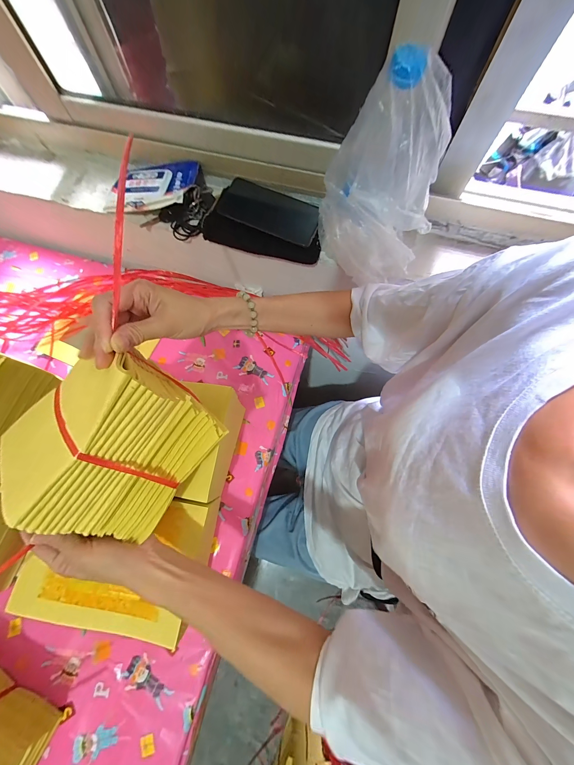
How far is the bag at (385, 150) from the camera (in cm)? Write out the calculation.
Edges: (413, 44), (360, 285)
Actual span: about 30.7 cm
Apparent span = sqrt((413 - 360)^2 + (285 - 44)^2) = 247 px
Focal length: about 270 px
Depth = focal length * actual span / apparent span = 270 * 30.7 / 247 = 33.6 cm
